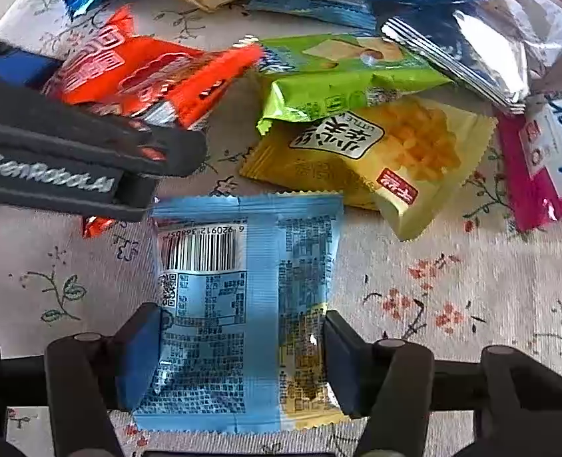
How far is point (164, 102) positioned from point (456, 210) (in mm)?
117

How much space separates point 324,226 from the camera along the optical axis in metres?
0.145

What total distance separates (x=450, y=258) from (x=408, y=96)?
6.8 centimetres

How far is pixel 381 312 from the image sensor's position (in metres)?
0.172

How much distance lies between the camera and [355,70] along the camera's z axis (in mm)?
186

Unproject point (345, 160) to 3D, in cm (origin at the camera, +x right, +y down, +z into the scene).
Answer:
(2.4, -2.5, 18.3)

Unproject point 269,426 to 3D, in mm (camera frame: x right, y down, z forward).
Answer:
(-2, 54, 128)

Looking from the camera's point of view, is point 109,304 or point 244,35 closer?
point 109,304

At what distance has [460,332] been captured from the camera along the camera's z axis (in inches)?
6.51

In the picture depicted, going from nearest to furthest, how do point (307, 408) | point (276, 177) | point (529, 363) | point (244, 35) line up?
point (529, 363)
point (307, 408)
point (276, 177)
point (244, 35)

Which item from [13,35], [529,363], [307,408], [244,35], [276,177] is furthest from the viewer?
[13,35]

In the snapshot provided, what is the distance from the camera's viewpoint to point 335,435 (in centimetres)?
15.4

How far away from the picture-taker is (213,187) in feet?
0.656

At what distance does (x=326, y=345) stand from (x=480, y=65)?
14.1 centimetres

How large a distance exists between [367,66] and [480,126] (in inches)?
2.04

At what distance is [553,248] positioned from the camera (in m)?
0.174

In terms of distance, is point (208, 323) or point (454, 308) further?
point (454, 308)

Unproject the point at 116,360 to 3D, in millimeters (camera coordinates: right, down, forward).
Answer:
(-33, 27, 95)

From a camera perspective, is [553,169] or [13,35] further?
[13,35]

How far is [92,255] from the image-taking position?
0.188 m

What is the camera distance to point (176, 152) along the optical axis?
14.2cm

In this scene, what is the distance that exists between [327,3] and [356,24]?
0.018 metres

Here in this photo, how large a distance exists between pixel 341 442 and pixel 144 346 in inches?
3.05
